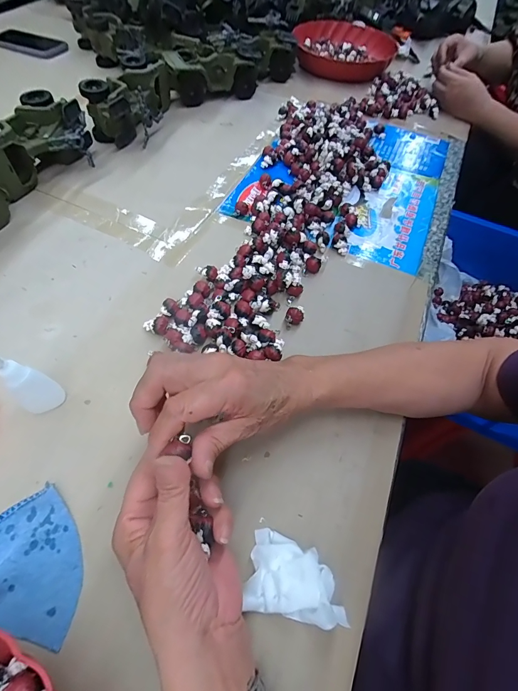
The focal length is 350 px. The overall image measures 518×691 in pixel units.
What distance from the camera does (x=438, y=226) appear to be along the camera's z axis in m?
0.547

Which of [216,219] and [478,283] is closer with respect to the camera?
[216,219]

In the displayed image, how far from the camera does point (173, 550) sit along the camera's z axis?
0.681ft

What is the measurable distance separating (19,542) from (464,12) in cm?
157.0

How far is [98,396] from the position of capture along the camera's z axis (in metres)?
0.347

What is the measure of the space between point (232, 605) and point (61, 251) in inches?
17.55

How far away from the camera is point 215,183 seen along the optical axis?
552mm

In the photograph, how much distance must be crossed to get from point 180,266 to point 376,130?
478mm

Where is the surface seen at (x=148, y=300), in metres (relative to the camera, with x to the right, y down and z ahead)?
(-0.132, -0.054, 0.420)

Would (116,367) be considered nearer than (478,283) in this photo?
Yes

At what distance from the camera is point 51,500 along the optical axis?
28.9 centimetres

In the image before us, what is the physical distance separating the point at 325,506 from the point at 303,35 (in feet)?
3.320

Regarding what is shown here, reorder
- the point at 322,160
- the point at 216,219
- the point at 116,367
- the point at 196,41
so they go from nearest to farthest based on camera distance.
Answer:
the point at 116,367, the point at 216,219, the point at 322,160, the point at 196,41

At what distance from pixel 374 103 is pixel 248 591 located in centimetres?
85.6

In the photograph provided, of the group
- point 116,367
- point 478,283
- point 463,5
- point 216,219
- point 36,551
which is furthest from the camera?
point 463,5

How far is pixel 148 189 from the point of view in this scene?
534 millimetres

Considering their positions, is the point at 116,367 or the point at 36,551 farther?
the point at 116,367

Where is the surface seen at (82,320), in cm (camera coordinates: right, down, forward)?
(-20.2, -2.9, 40.4)

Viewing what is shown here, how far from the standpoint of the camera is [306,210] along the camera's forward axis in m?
0.490

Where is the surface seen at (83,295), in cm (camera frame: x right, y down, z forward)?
(-21.1, -6.0, 42.4)

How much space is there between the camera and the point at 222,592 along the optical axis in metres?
0.227

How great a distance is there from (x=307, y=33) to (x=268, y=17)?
0.170m

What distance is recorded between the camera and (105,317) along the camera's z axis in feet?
1.342
